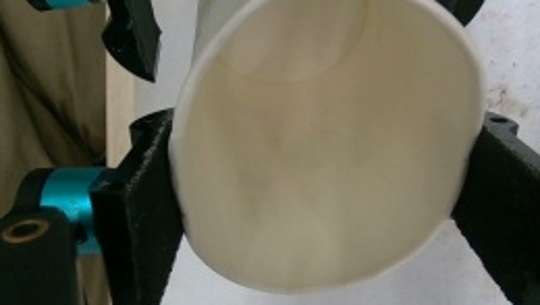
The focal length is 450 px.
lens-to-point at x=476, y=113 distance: 8.7 centimetres.
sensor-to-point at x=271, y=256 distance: 10.1 centimetres.
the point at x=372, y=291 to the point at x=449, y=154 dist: 12.6 centimetres.
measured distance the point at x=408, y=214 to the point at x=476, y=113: 2.8 centimetres.
